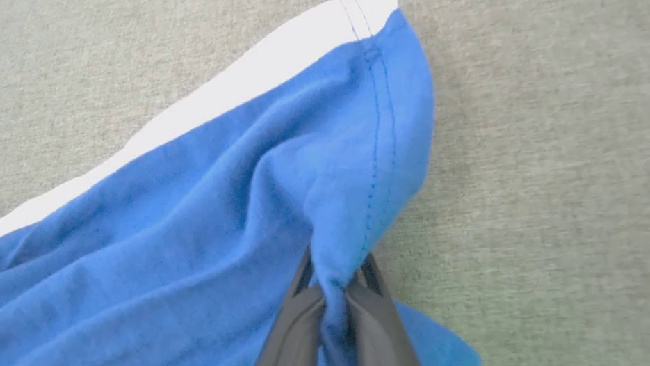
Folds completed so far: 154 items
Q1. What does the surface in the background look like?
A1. A plain grey-beige textured surface

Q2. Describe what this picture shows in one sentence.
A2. A gripper with dark jaws pinches a piece of blue and white cloth with a stitched hem above a plain greyish surface.

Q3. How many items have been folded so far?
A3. 154 items

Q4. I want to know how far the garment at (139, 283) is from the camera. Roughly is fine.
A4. Around 13 cm

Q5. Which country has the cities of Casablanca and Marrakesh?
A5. Morocco

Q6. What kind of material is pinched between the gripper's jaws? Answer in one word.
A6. Fabric

